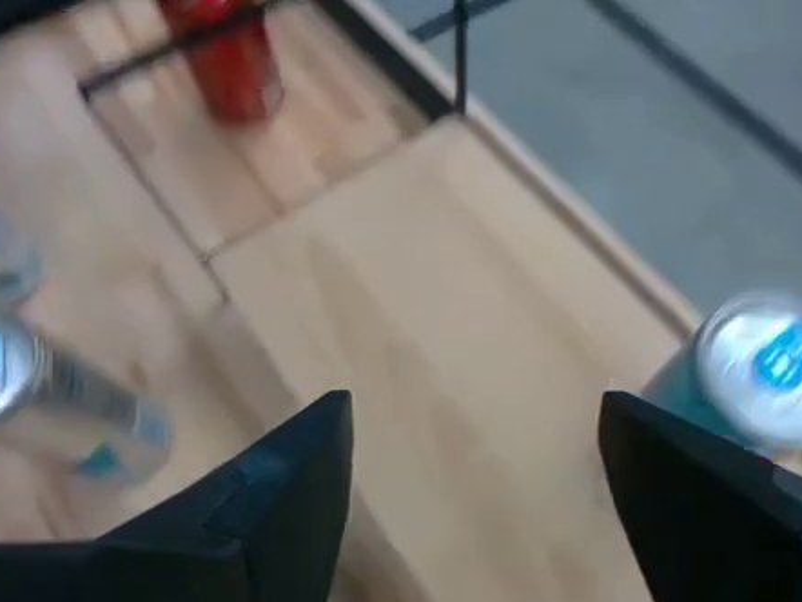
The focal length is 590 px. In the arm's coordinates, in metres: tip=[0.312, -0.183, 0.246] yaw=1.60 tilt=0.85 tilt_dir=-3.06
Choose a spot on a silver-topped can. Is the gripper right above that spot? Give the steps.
Silver-topped can: at (0, 381)
Spot straight below the gripper: (481, 556)
Gap right in the image: about -0.196 m
Gap up in the image: about 0.056 m
Image right, in the arm's axes = (cos(yaw), sin(yaw)) = (cos(1.60), sin(1.60)) = (-0.029, 1.000)
Image up, in the arm's axes = (-sin(yaw), cos(yaw)) = (-1.000, -0.029)
Move = gap right * image right + gap up * image up = -0.196 * (-0.029, 1.000) + 0.056 * (-1.000, -0.029) = (-0.050, -0.198) m
Goal = tip + move = (0.312, -0.183) + (-0.050, -0.198) = (0.262, -0.381) m
Distance to move = sqrt((-0.050)^2 + (-0.198)^2) = 0.204 m
Lined up (within 0.02 m)? 0.204 >= 0.02, so no
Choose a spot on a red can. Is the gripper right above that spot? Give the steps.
Red can: at (231, 62)
Spot straight below the gripper: (481, 556)
Gap right in the image: about -0.164 m
Gap up in the image: about 0.318 m
Image right, in the arm's axes = (cos(yaw), sin(yaw)) = (cos(1.60), sin(1.60)) = (-0.029, 1.000)
Image up, in the arm's axes = (-sin(yaw), cos(yaw)) = (-1.000, -0.029)
Move = gap right * image right + gap up * image up = -0.164 * (-0.029, 1.000) + 0.318 * (-1.000, -0.029) = (-0.313, -0.173) m
Goal = tip + move = (0.312, -0.183) + (-0.313, -0.173) = (-0.001, -0.356) m
Distance to move = sqrt((-0.313)^2 + (-0.173)^2) = 0.358 m
Lined up (within 0.02 m)? 0.358 >= 0.02, so no
